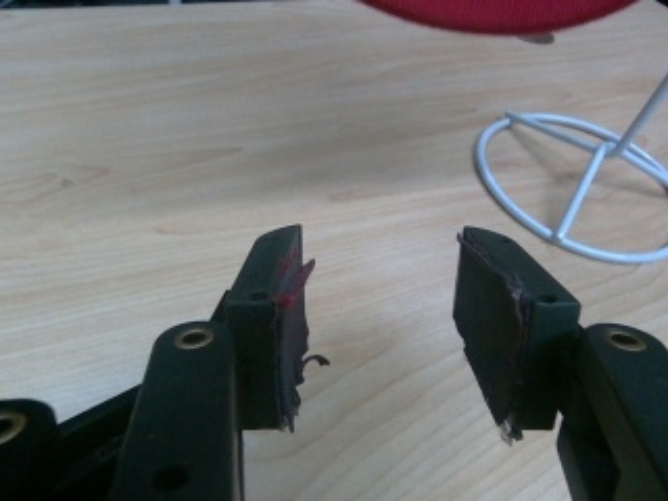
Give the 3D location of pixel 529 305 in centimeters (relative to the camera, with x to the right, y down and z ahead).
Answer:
(3.2, 0.9, 7.4)

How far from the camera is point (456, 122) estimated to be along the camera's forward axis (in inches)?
12.32

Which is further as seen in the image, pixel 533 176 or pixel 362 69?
pixel 362 69

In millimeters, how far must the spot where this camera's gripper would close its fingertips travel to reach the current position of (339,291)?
98

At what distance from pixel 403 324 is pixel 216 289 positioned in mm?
85

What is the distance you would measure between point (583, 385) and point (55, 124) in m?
0.285

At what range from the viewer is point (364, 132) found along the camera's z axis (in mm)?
290

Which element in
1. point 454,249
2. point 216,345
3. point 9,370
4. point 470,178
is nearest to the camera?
point 216,345

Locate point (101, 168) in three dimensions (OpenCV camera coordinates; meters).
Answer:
(-0.122, -0.043, 0.238)

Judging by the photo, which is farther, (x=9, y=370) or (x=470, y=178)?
(x=470, y=178)

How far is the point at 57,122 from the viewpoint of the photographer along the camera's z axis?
0.256 metres

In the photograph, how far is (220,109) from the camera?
0.284 meters

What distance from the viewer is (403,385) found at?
0.604 feet

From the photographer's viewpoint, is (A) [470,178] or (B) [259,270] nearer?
(B) [259,270]

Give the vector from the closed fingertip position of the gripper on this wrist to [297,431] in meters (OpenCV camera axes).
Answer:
(-0.025, 0.060, 0.055)

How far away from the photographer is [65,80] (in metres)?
0.282

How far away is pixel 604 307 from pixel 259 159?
198 mm

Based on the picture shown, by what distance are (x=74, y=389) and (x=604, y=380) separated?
17.1 centimetres

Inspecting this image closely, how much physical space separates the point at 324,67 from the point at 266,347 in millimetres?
301

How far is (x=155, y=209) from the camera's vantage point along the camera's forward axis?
225 mm

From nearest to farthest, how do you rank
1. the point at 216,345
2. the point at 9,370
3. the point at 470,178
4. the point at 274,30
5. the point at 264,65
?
the point at 216,345 → the point at 9,370 → the point at 470,178 → the point at 264,65 → the point at 274,30

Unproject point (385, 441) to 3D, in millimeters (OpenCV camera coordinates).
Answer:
(19, 71, 169)

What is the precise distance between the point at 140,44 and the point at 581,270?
0.322 meters

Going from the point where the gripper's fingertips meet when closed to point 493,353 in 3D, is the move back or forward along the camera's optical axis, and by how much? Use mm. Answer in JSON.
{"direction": "back", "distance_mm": 26}

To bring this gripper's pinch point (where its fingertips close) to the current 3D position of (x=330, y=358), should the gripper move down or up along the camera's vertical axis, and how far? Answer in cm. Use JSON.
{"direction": "down", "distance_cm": 3.8}

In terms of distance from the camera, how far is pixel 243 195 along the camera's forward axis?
0.240 metres

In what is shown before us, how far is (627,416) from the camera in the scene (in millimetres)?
55
